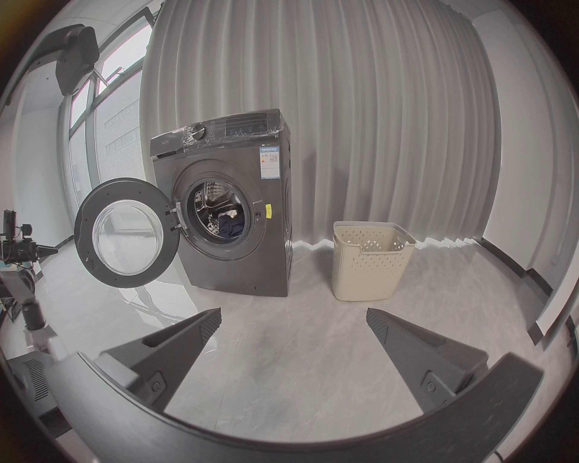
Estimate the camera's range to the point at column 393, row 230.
31.0 inches.
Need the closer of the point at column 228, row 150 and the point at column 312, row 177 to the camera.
The point at column 228, row 150.
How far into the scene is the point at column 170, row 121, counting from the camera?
34.2 inches.
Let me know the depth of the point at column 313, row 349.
20.9 inches.
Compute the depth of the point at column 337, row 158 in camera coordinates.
40.1 inches.
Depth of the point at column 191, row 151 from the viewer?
19.6 inches.
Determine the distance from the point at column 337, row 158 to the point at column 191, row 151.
35.5 inches.
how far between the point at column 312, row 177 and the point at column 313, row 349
39.6 inches.
